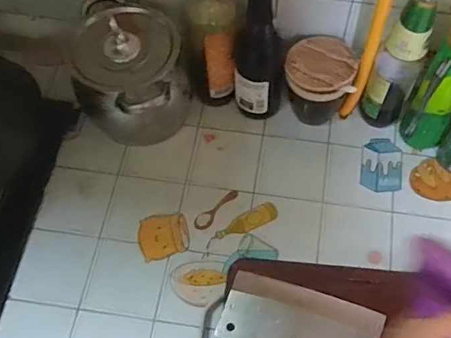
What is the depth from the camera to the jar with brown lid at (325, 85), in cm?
72.1
